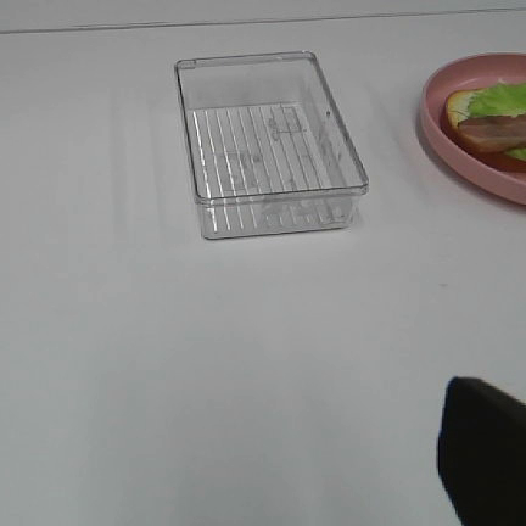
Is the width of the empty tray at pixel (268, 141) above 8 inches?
no
